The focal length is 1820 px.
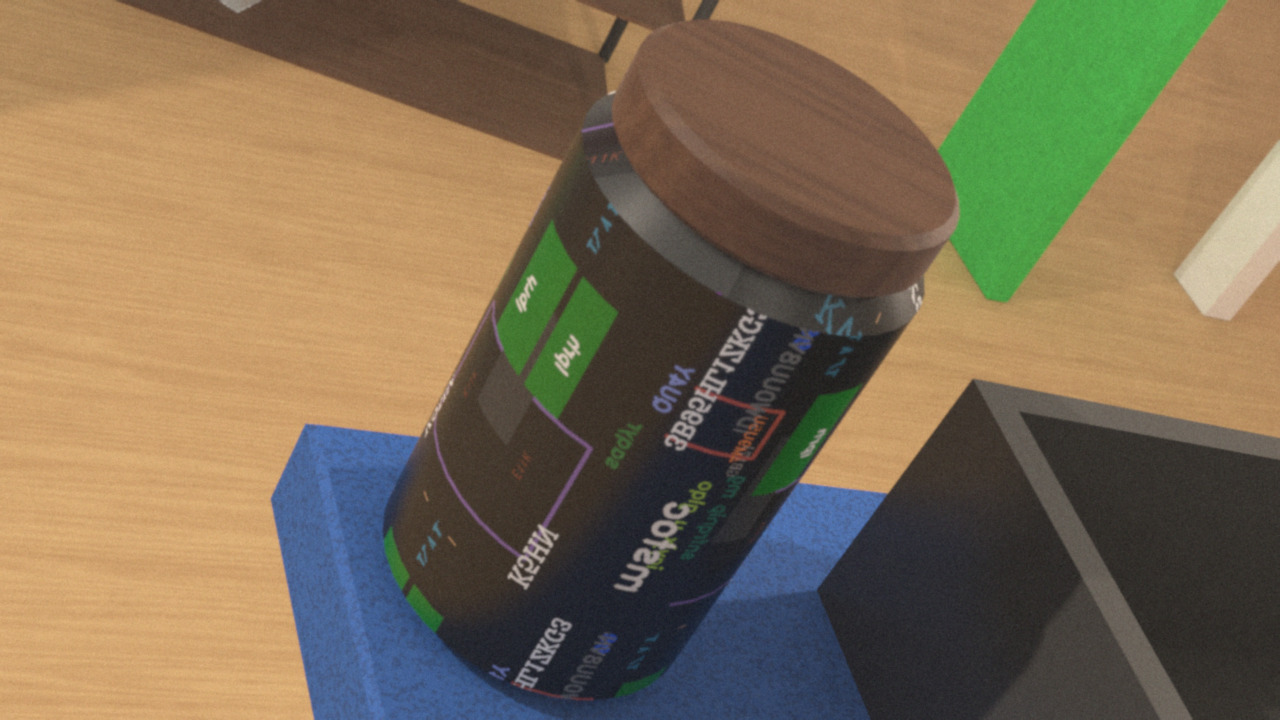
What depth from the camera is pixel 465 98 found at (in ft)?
7.770

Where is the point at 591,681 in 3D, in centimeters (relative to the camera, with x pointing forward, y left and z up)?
(38.3, 1.0, -6.8)

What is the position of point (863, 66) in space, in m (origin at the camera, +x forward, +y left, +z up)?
(3.038, -0.373, 0.490)

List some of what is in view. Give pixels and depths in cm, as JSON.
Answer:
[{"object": "jar", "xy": [664, 357], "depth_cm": 33.1}]

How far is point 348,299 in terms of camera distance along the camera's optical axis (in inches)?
76.88

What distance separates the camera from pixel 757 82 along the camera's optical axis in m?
0.345

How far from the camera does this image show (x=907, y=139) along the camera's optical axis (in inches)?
14.01

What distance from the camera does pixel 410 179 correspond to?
7.151 ft

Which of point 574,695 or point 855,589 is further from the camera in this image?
point 855,589

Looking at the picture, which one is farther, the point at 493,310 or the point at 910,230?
the point at 493,310

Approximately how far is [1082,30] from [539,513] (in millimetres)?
2286

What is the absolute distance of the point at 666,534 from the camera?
35.6 centimetres

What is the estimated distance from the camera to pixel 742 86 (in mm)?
341

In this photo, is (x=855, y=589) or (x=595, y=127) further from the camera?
(x=855, y=589)

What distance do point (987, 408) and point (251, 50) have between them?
1947 millimetres

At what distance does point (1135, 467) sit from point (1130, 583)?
48 mm

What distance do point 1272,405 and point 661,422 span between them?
8.552ft

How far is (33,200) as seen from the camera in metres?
1.845
